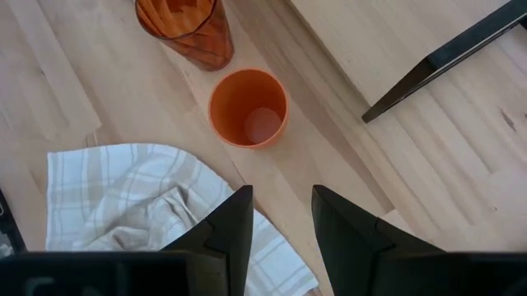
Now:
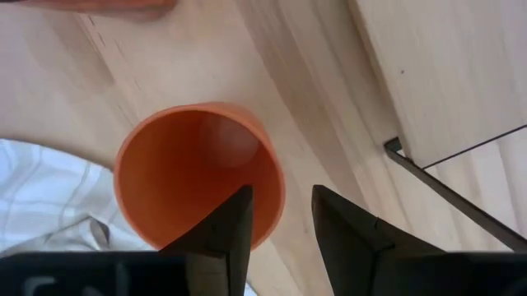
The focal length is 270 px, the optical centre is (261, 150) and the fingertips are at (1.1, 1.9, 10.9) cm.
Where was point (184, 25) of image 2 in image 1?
[235, 69]
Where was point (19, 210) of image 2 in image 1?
[138, 178]
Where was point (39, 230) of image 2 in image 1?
[147, 192]
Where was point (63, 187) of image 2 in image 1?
[163, 165]
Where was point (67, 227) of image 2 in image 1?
[163, 192]
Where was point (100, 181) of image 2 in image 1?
[186, 160]
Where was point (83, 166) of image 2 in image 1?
[176, 152]
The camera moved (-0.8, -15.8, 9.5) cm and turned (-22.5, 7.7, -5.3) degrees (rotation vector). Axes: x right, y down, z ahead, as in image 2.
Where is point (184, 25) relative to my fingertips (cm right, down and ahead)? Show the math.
Match in image 1: (235, 69)
Lens distortion: small
Without the rotation = (235, 69) rotated by (22.5, -7.7, 5.3) degrees = (202, -79)
Shift in y = -79 - 25 = -104 px
Pixels from centre = -79 - 150 = -229 px
Depth = (focal length × move down - pixels from centre × move ahead) / shift = (270 × (-15.8) - (-229) × 9.5) / (-104) = (-4266 - (-2175.5)) / (-104) = -2090.5 / (-104) = 20.1 cm
Right of the camera = (x - centre x) × depth / focal length = (184 - 261) × 20.1 / 270 = -5.7 cm
Down from the camera = (y - centre y) × depth / focal length = (25 - 150) × 20.1 / 270 = -9.3 cm
From the fingertips = (right, down, depth) - fingertips = (-5.7, -9.3, 20.1) - (1.1, 1.9, 10.9) = (-6.8, -11.2, 9.2) cm
Between the fingers? no
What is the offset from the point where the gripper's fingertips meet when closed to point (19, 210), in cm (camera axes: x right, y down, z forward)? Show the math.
Match in image 1: (138, 178)
Lens distortion: small
Without the rotation = (138, 178) rotated by (22.5, -7.7, 5.3) degrees = (86, 52)
Shift in y = 52 - 210 = -158 px
Pixels from centre = 52 - 150 = -98 px
Depth = (focal length × move down - pixels from centre × move ahead) / shift = (270 × (-15.8) - (-98) × 9.5) / (-158) = (-4266 - (-931)) / (-158) = -3335 / (-158) = 21.1 cm
Right of the camera ≈ -19.2 cm
Down from the camera ≈ 4.7 cm
From the fingertips = (right, down, depth) - fingertips = (-19.2, 4.7, 21.1) - (1.1, 1.9, 10.9) = (-20.3, 2.8, 10.2) cm
Between the fingers? no
